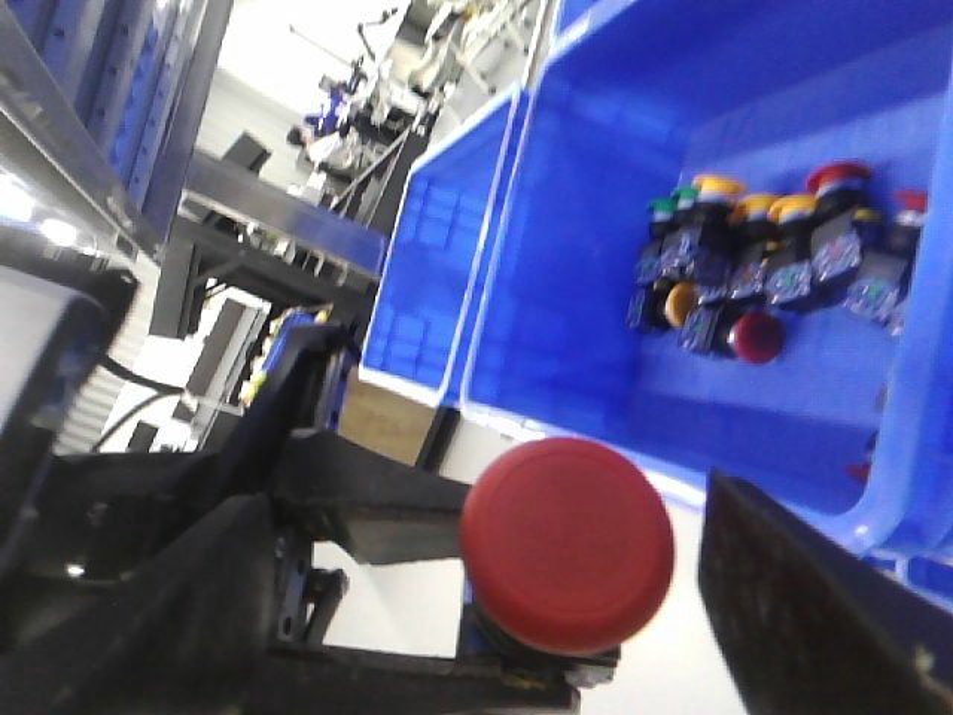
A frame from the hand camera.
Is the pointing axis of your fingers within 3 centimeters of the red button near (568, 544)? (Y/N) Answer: Y
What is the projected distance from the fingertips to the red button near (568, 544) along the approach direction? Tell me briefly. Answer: The gripper's remaining advance to be level with the red button near (568, 544) is 0.8 centimeters.
